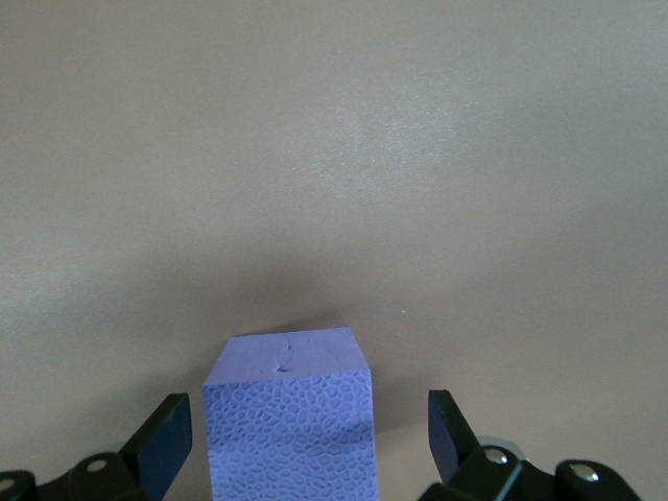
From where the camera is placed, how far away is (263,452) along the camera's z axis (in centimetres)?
14.4

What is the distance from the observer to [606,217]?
208 millimetres

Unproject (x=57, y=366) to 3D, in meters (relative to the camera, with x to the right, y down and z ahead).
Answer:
(-0.133, 0.055, 0.192)

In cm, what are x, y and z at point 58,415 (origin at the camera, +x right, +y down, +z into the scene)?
(-13.4, 7.9, 19.4)

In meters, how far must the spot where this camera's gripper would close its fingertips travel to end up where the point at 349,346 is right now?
0.028

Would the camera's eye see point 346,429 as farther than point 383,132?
No

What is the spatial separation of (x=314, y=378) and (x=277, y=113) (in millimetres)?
121

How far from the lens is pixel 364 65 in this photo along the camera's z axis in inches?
7.53

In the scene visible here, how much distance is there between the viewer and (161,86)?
0.185 metres

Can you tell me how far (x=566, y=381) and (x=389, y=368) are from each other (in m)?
0.096

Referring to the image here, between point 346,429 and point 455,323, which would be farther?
point 455,323

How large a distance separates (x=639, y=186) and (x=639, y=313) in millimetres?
68

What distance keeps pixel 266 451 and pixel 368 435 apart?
3.7 centimetres

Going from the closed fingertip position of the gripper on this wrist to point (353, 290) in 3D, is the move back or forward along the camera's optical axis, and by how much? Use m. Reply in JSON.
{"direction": "forward", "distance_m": 0.037}

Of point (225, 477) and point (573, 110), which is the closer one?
point (225, 477)

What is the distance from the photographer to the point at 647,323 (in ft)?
0.704

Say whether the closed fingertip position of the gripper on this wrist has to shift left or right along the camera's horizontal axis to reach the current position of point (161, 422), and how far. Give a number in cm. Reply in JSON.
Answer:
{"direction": "left", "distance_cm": 4.4}

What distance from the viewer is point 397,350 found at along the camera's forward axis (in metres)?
0.205

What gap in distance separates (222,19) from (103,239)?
0.116m

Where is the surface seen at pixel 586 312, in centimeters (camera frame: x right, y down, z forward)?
(13.2, 3.2, 21.1)

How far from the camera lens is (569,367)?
213 millimetres

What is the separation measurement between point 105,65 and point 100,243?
0.082 m

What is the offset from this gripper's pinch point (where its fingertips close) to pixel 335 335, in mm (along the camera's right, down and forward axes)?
(10, -20, 27)

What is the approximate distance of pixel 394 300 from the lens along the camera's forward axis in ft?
0.664

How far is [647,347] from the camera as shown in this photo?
0.708 ft
